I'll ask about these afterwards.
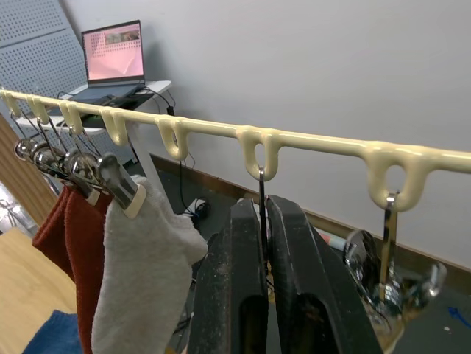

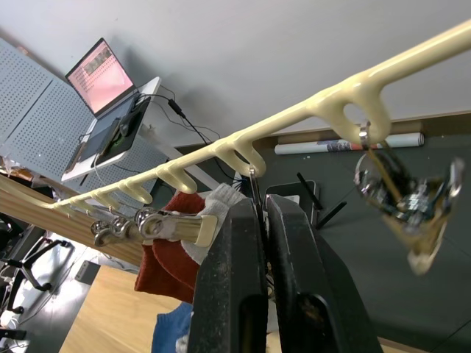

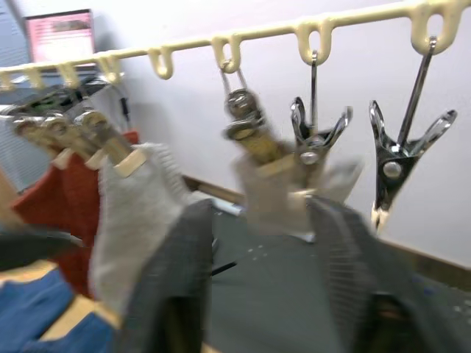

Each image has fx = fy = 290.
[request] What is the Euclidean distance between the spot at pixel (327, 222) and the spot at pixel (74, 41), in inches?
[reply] 56.8 in.
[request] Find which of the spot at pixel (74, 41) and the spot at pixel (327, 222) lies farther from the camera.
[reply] The spot at pixel (74, 41).
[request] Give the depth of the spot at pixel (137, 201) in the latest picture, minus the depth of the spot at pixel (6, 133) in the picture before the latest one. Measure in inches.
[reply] -48.2 in.
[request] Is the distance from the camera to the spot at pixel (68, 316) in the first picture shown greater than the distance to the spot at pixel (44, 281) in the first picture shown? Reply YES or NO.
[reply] NO.
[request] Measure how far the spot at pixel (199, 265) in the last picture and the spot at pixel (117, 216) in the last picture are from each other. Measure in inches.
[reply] 6.4 in.
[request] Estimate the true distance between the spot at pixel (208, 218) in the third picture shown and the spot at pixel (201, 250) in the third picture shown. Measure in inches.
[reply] 0.6 in.
